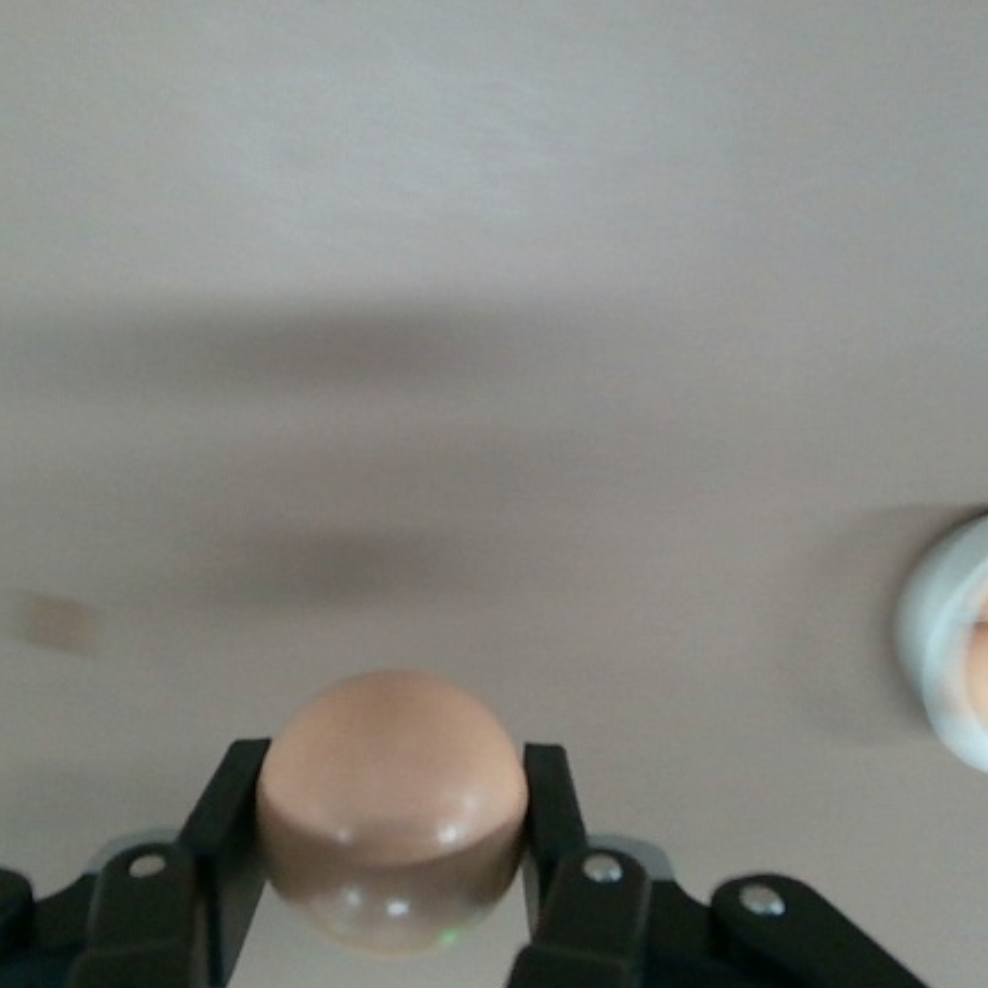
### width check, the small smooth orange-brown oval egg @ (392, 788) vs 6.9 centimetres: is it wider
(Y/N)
N

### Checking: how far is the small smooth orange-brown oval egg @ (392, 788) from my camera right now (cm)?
Approximately 13.8 centimetres

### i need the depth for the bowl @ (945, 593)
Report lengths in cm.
Approximately 37.8 centimetres

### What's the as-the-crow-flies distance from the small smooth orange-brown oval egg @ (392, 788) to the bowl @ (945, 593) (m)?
Approximately 0.323 metres

